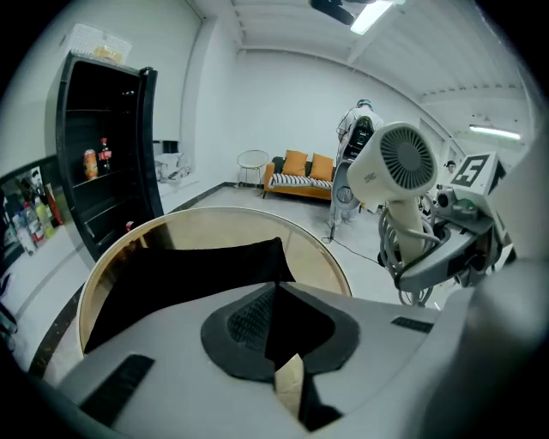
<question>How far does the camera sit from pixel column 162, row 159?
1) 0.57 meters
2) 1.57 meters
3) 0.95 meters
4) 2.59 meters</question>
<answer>3</answer>
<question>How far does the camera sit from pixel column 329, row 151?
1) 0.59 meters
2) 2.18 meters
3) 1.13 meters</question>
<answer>2</answer>
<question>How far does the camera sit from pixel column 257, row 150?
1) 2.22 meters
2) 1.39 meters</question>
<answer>1</answer>
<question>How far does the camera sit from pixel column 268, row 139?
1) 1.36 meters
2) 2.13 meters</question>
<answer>2</answer>
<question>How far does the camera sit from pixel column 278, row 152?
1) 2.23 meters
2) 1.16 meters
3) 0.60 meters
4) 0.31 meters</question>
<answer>1</answer>
